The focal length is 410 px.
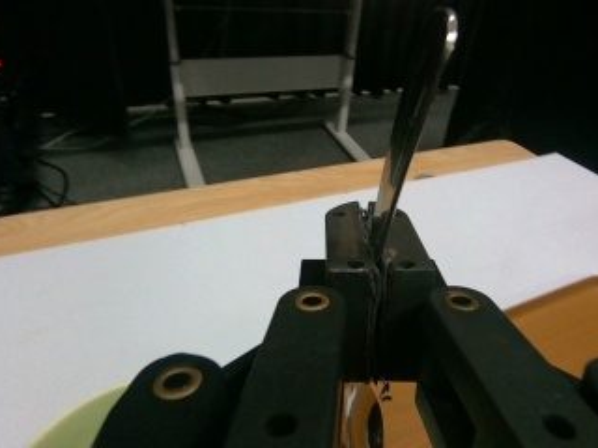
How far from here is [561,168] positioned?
60.5cm

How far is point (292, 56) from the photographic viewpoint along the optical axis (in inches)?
68.48

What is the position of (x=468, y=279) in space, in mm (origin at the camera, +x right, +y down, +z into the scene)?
(171, 56, 398)

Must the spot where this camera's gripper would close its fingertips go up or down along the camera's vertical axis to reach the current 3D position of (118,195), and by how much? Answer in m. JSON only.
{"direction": "up", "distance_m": 0.112}

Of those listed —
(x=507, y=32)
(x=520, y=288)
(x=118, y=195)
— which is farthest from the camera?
(x=118, y=195)

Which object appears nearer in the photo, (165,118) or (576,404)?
(576,404)

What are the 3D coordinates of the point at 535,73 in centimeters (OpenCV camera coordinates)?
(69.5, -44.3, 114.3)

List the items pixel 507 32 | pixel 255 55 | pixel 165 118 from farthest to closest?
1. pixel 165 118
2. pixel 255 55
3. pixel 507 32

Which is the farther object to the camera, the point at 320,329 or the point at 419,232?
the point at 419,232

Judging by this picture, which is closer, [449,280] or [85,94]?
[449,280]

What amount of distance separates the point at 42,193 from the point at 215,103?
1007 mm

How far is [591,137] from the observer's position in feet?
3.245

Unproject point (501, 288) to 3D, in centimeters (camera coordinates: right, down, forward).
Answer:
(20.1, 6.4, 38.9)

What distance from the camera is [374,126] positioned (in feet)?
7.225

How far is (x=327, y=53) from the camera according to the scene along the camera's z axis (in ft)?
6.460

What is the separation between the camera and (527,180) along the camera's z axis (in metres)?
0.569

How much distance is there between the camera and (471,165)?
629mm

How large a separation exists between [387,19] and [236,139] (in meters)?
1.095

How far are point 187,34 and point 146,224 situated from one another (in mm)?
1505

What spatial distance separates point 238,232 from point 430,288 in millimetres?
367

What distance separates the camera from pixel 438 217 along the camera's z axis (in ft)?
1.570

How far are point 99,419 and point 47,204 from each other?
1433mm

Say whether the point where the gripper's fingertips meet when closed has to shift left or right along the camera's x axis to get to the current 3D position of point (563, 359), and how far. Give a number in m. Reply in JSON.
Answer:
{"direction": "right", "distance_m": 0.204}

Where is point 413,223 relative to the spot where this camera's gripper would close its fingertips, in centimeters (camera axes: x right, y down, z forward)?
(11.8, -0.9, 35.6)

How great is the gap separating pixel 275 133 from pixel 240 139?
0.602 ft

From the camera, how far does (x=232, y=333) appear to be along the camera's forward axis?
33.3 cm

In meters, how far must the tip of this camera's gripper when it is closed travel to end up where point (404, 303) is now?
0.034
